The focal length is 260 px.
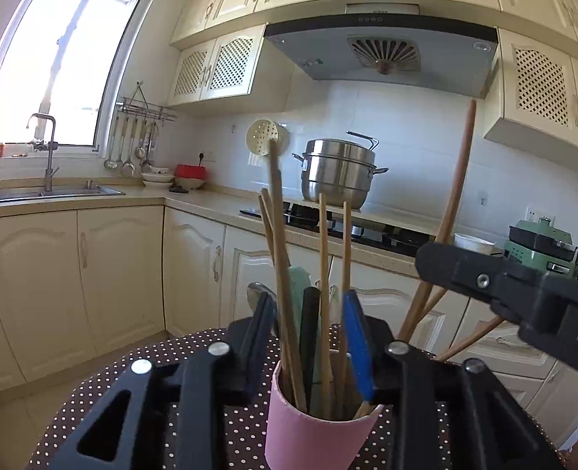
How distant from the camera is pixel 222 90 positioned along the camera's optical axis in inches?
48.75

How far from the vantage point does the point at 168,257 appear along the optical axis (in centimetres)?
114.9

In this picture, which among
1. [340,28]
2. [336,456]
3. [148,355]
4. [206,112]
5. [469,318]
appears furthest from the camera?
[206,112]

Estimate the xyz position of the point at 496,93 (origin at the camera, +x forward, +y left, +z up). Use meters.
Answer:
(0.660, -0.796, 0.556)

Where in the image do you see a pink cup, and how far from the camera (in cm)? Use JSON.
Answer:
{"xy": [316, 438], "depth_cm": 12.7}

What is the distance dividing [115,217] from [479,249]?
1.35 m

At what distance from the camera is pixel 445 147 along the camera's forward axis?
1.02m

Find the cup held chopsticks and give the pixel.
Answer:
[324,272]

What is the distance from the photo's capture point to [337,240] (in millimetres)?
755

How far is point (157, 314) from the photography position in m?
1.19

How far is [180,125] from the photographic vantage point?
64.78 inches

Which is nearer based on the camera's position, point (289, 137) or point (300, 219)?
point (300, 219)

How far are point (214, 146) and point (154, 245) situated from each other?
2.993ft

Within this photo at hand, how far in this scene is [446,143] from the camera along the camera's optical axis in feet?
3.32

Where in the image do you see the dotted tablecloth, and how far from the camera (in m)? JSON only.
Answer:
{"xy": [105, 378], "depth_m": 0.212}

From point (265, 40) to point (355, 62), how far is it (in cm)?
50.0

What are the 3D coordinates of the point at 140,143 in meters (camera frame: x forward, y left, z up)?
(1.424, 0.977, 0.591)

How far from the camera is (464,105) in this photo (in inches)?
36.75

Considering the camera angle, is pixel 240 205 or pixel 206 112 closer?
pixel 240 205

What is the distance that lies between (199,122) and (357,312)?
2.01m
